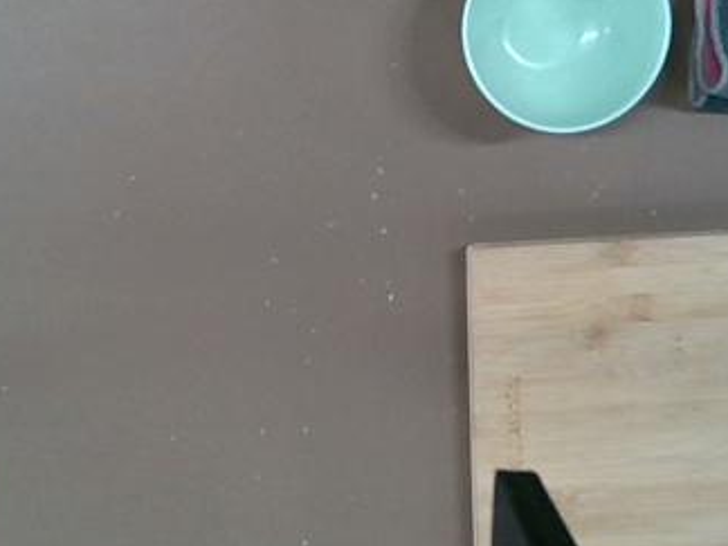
Given 90 cm, is the spot at 515,353 nearer the camera than that?
1. Yes 2. No
1.
Can you tell how far the spot at 562,349 is from the camera?
1. 85.6 cm 2. 39.5 cm 3. 58.1 cm
3.
I want to know how far the spot at 12,515 is from the camera.
1. 111.7 cm 2. 205.7 cm 3. 60.6 cm
3.
Let me check the distance from the spot at 394,421 to the spot at 12,515.
1. 27.2 cm 2. 6.7 cm 3. 13.5 cm 4. 54.9 cm
1.
the depth at the spot at 394,421?
1. 225.5 cm 2. 60.3 cm 3. 116.6 cm 4. 31.2 cm
2.
Distance of the spot at 574,178 from the lens?
1. 57.0 cm 2. 89.7 cm 3. 141.4 cm 4. 36.1 cm
1.
